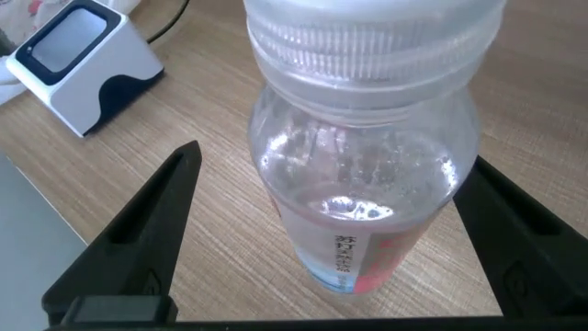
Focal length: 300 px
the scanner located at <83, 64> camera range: 26.8 centimeters
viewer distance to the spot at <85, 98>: 27.9 centimeters
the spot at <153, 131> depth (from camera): 31.5 centimeters
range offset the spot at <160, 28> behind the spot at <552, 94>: 11.5 centimeters
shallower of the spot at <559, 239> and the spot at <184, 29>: The spot at <559, 239>
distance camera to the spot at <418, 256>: 22.3 centimeters
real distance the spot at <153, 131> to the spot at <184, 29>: 18.0 centimeters
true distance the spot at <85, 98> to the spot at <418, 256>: 32.0 centimeters
